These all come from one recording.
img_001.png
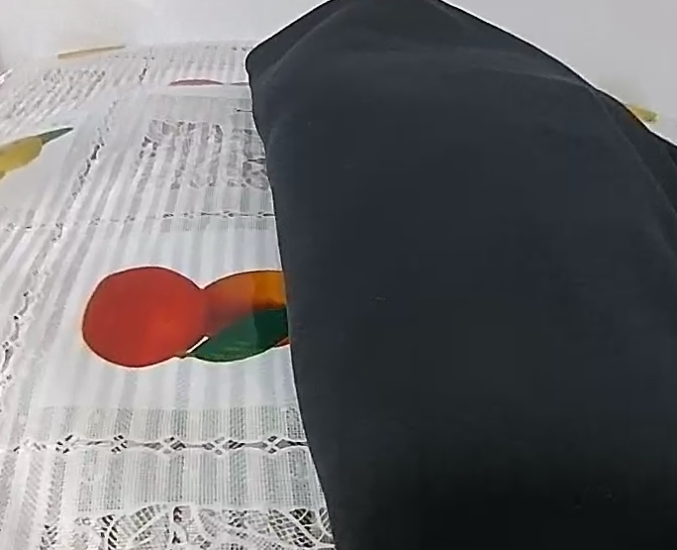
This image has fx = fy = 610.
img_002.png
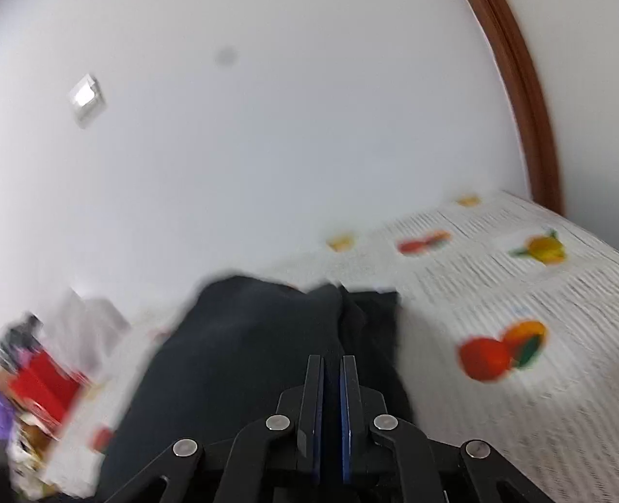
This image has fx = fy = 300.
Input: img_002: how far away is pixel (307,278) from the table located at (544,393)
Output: Approximately 0.369 m
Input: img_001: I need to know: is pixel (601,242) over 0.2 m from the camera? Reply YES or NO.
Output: NO
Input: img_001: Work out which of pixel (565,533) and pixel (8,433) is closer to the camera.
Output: Pixel (565,533)
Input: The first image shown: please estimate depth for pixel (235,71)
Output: Approximately 0.422 m
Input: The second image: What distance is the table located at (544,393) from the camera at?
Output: Approximately 0.144 m
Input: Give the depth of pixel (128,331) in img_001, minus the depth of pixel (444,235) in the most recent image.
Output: -0.222 m
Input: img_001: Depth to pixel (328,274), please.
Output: Approximately 0.137 m
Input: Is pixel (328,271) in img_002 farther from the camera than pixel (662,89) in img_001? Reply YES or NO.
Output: NO
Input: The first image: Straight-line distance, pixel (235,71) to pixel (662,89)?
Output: Approximately 0.407 m
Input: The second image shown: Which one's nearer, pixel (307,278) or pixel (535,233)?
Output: Pixel (535,233)
